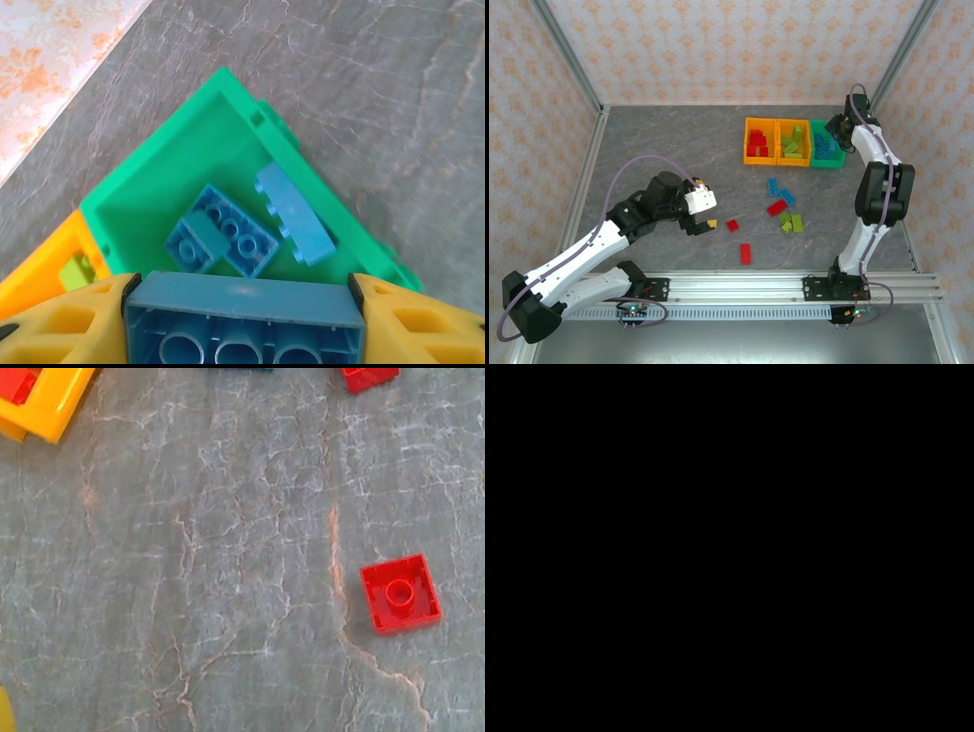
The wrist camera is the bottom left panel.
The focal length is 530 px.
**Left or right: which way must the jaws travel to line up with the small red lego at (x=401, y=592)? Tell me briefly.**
Confirmed: right.

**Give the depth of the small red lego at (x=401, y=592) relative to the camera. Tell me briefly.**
259 mm, roughly.

